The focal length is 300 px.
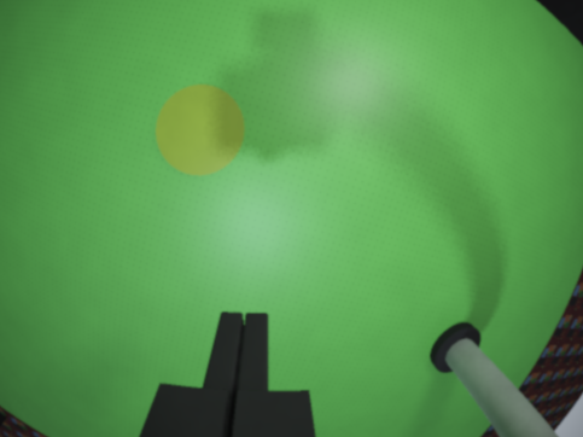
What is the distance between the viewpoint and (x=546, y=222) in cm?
38.8

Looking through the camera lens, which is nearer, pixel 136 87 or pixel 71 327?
pixel 136 87

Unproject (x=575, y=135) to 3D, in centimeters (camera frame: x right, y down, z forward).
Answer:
(51.1, -13.1, 35.9)

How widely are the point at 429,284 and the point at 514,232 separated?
0.555 ft

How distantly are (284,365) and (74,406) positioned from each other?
1.438 feet

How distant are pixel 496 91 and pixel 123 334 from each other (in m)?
0.63

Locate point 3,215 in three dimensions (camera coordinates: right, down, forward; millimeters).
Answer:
(-439, 7, 314)

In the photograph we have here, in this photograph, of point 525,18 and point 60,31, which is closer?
point 60,31

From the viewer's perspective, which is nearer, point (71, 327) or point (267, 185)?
point (267, 185)

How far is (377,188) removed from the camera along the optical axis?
1.143 ft

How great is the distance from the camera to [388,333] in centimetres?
39.9

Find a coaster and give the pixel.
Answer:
(199, 129)

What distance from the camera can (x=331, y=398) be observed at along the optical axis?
0.42 meters

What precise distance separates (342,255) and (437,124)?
20.2 centimetres

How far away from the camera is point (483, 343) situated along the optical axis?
42.9cm

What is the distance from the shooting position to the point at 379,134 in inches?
13.14

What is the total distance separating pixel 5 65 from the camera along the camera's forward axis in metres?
0.26

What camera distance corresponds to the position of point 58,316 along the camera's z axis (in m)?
0.36
